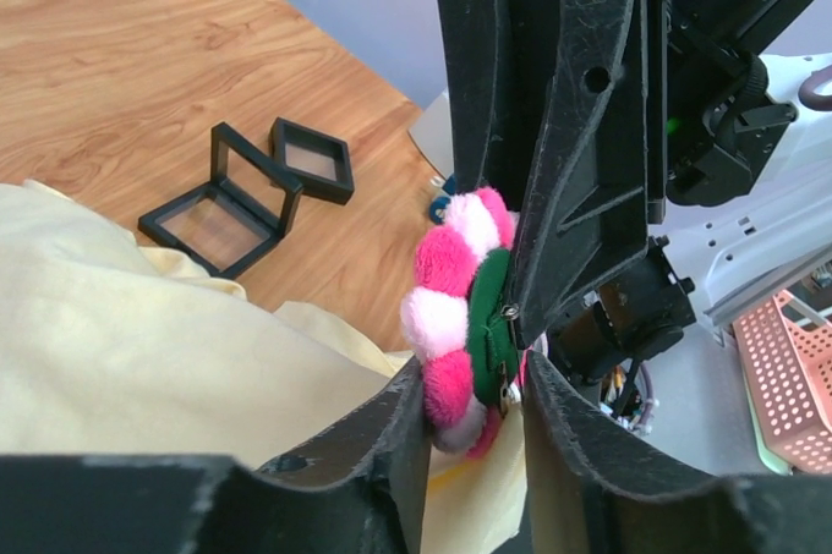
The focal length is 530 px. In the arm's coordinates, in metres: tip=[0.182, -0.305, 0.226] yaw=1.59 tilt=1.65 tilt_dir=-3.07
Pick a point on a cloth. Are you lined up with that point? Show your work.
Cloth: at (122, 357)
Where the gripper would land, going straight down: (479, 360)
Gap right in the picture ≈ -0.093 m
Gap up in the picture ≈ 0.028 m
Picture right, in the arm's axes = (cos(yaw), sin(yaw)) = (cos(1.59), sin(1.59)) = (-0.019, 1.000)
Picture up, in the arm's axes = (-sin(yaw), cos(yaw)) = (-1.000, -0.019)
Move = gap right × picture right + gap up × picture up = -0.093 × (-0.019, 1.000) + 0.028 × (-1.000, -0.019) = (-0.026, -0.094) m
Target = tip + move = (0.182, -0.305) + (-0.026, -0.094) = (0.156, -0.399) m
Distance to move = √((-0.026)² + (-0.094)²) = 0.098 m
Lined up (within 0.02 m)? 0.098 ≥ 0.02, so no
